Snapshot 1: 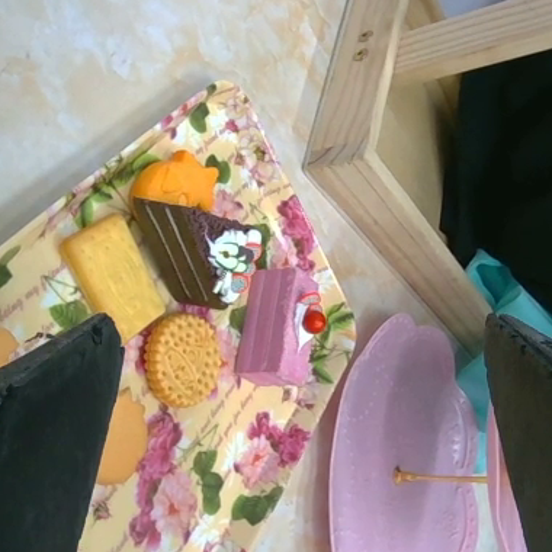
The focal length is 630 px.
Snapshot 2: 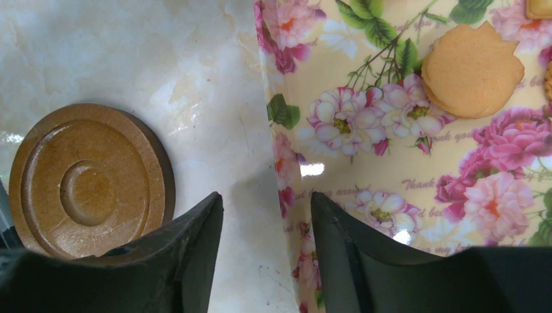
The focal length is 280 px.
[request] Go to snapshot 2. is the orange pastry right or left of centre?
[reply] Right
